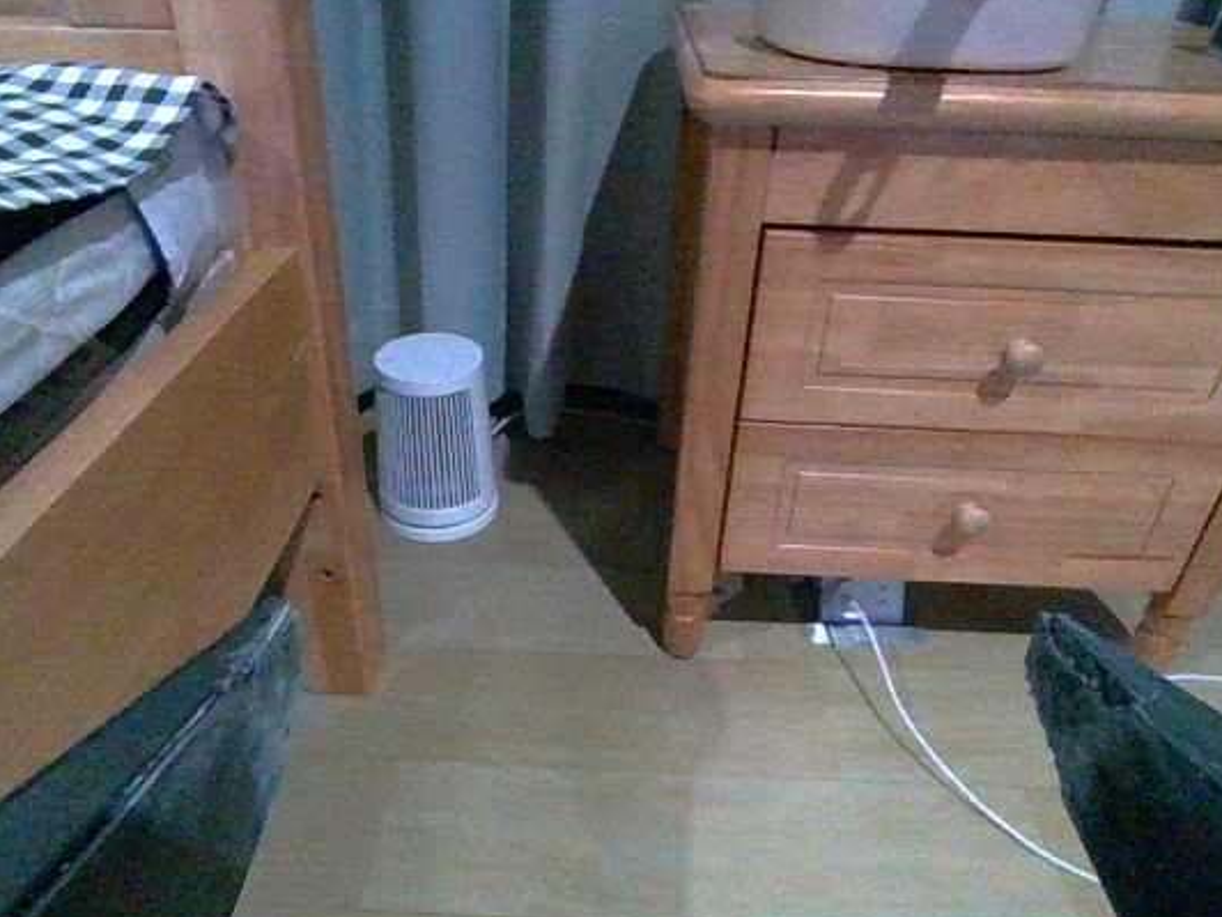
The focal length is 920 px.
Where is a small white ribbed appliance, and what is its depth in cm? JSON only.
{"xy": [432, 437], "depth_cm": 94.5}
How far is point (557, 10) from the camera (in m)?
0.883
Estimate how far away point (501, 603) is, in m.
0.917
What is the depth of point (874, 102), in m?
0.556
